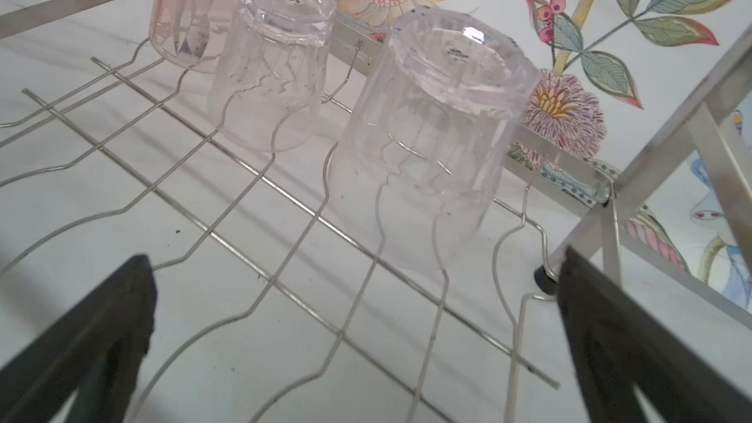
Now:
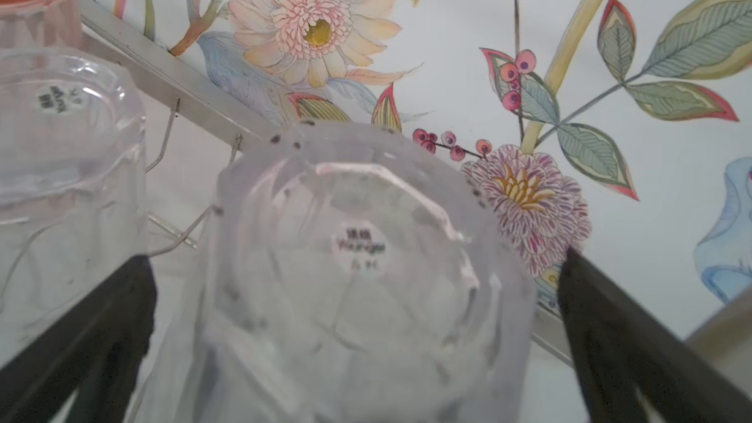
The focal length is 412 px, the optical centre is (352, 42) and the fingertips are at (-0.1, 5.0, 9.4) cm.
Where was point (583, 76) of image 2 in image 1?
[601, 14]
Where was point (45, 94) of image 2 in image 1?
out of view
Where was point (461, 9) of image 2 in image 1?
out of view
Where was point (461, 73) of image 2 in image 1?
[507, 15]
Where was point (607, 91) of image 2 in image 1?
[619, 25]
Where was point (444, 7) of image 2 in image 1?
out of view
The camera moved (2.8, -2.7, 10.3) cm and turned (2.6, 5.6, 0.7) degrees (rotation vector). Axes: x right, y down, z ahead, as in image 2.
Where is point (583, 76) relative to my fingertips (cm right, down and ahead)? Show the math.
Match in image 1: (601, 14)
Lens distortion: small, but non-square pixels can throw off triangulation
Depth ≈ 24.9 cm
Right of the camera ≈ 14.0 cm
Down from the camera ≈ 1.9 cm
Offset = (right, down, depth) − fingertips = (14.0, 1.9, 24.9) − (-0.1, 5.0, 9.4) = (14.1, -3.1, 15.5) cm
Is that point where the fingertips would close? no
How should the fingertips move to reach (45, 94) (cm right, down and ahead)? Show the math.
Match in image 1: out of view, so can't triangulate
Depth ≈ 11.1 cm
Right of the camera = (x − centre x) × depth / focal length = (45 − 352) × 11.1 / 412 = -8.3 cm
Down from the camera = (y − centre y) × depth / focal length = (94 − 42) × 11.1 / 412 = 1.4 cm
Offset = (right, down, depth) − fingertips = (-8.3, 1.4, 11.1) − (-0.1, 5.0, 9.4) = (-8.2, -3.6, 1.7) cm
Is that point where the fingertips would close? no
